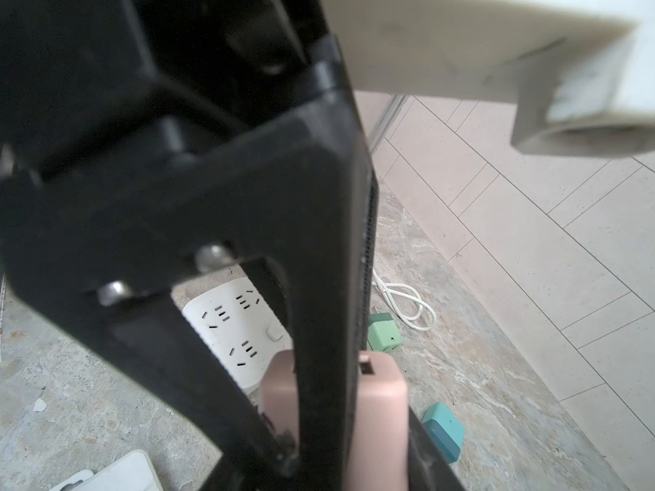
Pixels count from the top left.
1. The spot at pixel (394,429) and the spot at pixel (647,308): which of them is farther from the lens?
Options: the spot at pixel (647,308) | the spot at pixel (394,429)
the spot at pixel (647,308)
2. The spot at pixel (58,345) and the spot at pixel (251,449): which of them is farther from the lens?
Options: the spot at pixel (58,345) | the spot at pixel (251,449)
the spot at pixel (58,345)
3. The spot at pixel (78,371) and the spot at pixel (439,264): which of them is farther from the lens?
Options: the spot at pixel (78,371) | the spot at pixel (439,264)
the spot at pixel (439,264)
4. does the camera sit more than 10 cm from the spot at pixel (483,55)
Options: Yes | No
No
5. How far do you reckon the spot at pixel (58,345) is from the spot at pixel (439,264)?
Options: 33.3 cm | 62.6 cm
62.6 cm
